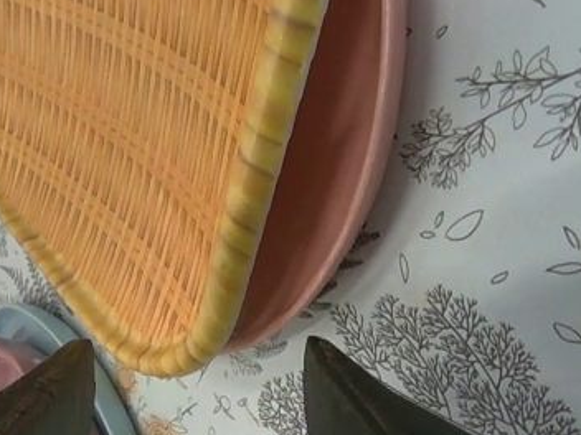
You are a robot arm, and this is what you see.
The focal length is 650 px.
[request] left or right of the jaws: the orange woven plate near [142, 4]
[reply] Left
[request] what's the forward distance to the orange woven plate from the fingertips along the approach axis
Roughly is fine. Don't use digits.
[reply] Eleven centimetres
